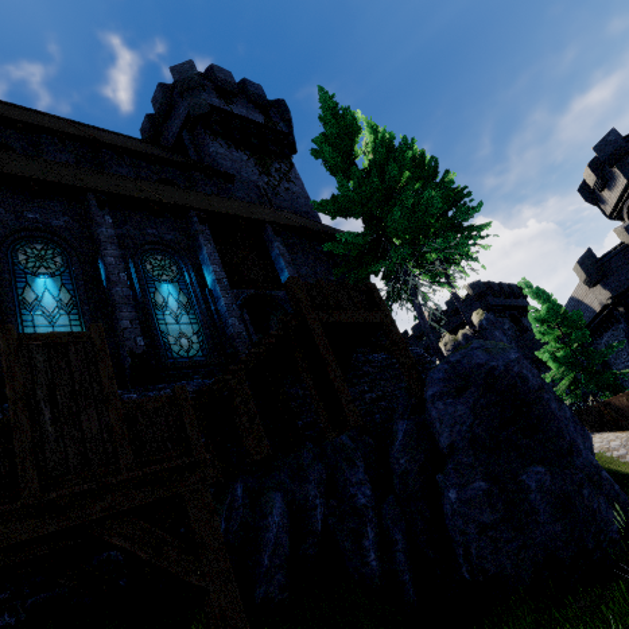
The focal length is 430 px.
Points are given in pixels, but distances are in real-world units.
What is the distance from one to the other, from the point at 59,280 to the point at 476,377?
10.8m

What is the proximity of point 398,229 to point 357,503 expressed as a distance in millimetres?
8814

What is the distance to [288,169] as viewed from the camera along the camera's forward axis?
26934 millimetres

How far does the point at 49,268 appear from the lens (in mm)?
11138

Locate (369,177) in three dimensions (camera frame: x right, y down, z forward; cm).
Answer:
(205, -498, 1580)

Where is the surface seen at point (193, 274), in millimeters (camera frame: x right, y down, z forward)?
(-3662, -1211, 13499)

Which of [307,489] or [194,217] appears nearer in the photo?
[307,489]

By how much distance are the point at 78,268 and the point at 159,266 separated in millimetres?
2213

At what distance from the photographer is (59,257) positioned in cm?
1147

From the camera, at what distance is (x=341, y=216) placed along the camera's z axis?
17259 mm

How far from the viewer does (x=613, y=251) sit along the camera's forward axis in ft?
86.2

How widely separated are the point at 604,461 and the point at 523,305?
33.0 m

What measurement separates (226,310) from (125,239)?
11.5 ft

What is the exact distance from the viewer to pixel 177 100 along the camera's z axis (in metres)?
25.5

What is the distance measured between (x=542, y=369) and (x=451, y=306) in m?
10.5

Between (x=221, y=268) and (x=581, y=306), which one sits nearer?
(x=221, y=268)

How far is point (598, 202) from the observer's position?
1227 inches

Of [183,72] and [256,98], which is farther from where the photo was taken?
[256,98]

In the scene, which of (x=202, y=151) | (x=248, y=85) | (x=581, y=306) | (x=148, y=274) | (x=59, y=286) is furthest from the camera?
(x=581, y=306)

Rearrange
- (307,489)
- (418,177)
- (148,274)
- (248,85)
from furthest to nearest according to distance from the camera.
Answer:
(248,85) → (418,177) → (148,274) → (307,489)

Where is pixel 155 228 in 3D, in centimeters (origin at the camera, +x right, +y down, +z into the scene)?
(-487, -264, 1380)

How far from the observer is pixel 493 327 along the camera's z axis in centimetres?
1767

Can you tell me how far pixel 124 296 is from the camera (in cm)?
1129
